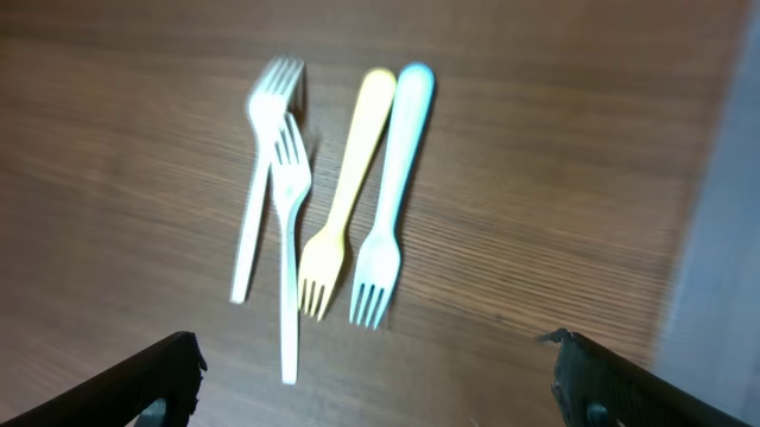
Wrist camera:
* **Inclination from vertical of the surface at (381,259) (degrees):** 86 degrees
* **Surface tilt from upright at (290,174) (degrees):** 85 degrees
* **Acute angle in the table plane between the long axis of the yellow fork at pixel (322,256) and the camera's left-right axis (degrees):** 73 degrees
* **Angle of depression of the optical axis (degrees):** 76 degrees
